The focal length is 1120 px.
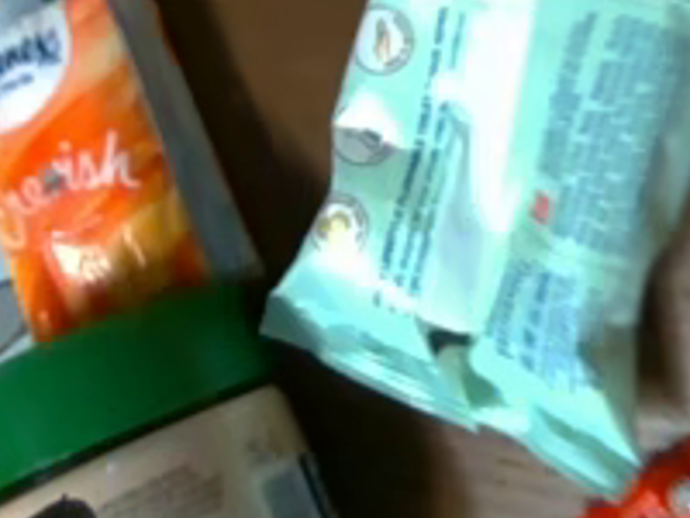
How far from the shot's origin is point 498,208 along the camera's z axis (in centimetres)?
20.6

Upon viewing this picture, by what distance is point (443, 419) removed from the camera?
24.7 centimetres

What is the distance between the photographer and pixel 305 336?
24.0 centimetres

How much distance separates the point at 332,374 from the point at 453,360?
0.046m

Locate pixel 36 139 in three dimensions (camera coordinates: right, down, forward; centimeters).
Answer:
(-6.6, -2.6, 25.1)

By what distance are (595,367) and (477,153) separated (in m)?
0.045

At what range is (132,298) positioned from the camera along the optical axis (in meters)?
0.247

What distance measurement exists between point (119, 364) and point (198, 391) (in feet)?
0.053

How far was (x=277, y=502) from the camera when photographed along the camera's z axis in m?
0.227

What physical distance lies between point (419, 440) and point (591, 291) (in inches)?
2.78

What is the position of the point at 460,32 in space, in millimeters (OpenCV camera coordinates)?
(22, -42, 204)

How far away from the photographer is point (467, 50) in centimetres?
20.4

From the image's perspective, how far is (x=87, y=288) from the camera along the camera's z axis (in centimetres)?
25.0

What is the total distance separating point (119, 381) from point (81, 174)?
0.050 meters

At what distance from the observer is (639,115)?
186mm

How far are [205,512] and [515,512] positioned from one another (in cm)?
6.6

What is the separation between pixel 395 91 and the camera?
0.700 feet

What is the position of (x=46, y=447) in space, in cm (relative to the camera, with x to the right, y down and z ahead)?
(-5.5, 3.5, 22.3)
